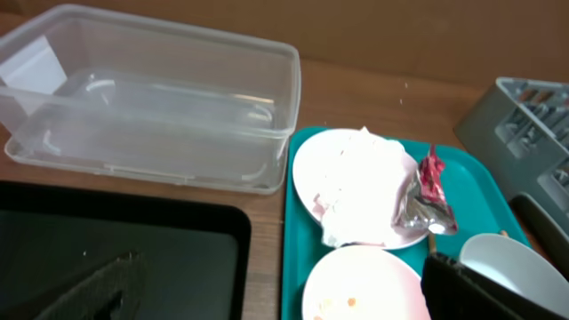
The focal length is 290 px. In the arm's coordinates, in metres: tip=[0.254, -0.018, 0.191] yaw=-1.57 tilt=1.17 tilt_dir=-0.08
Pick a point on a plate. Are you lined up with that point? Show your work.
Plate: at (323, 147)
Going straight down, the gripper lands: below the picture
Error right in the picture ~ 0.088 m
Error up in the picture ~ 0.243 m
Picture right, in the arm's axes = (cos(yaw), sin(yaw)) = (cos(-1.57), sin(-1.57)) = (0.001, -1.000)
Picture up, in the arm's axes = (-sin(yaw), cos(yaw)) = (1.000, 0.001)
Move = error right * picture right + error up * picture up = 0.088 * (0.001, -1.000) + 0.243 * (1.000, 0.001) = (0.243, -0.088) m
Target = tip + move = (0.254, -0.018) + (0.243, -0.088) = (0.497, -0.106) m
Distance to move = sqrt(0.243**2 + (-0.088)**2) = 0.258 m
Lined up (within 0.02 m)? 0.258 >= 0.02, so no
